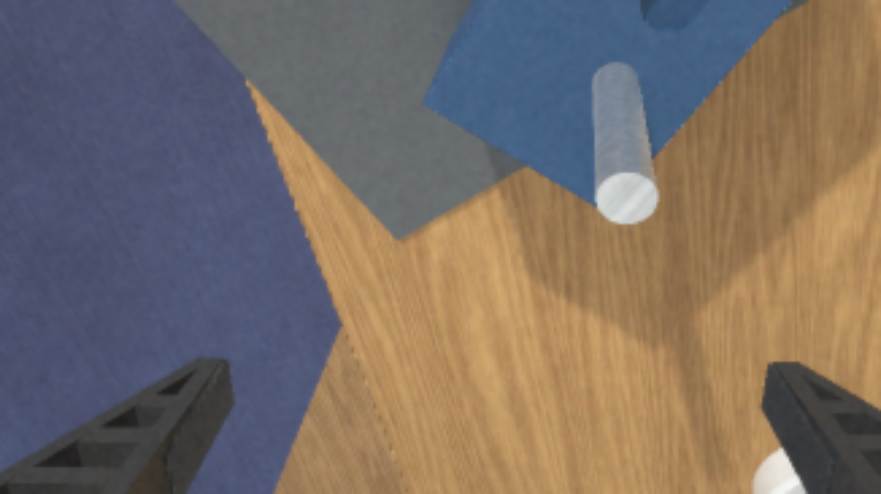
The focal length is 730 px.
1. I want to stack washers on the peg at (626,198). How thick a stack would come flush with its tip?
67 mm
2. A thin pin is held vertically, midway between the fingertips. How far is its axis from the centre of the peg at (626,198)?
32 mm
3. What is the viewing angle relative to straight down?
37 degrees
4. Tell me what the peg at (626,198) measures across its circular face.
14 mm
